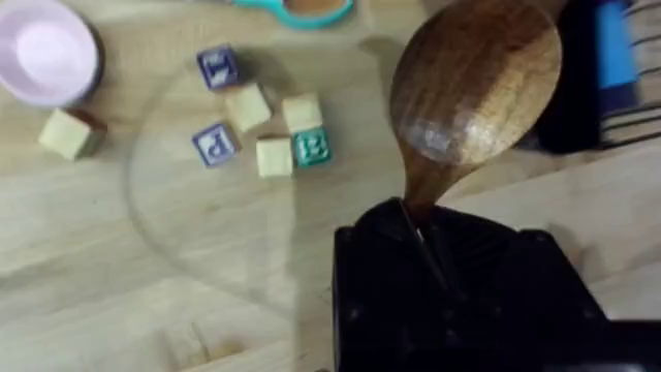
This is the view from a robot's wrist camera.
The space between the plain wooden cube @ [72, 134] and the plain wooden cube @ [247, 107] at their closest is 0.10 metres.
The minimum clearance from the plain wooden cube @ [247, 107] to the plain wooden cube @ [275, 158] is 0.01 metres.
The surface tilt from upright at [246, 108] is 87 degrees.
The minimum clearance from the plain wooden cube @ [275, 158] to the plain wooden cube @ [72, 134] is 0.12 metres.
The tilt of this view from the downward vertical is 11 degrees.
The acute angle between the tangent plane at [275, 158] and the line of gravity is 87 degrees.
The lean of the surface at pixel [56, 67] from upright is 85 degrees.
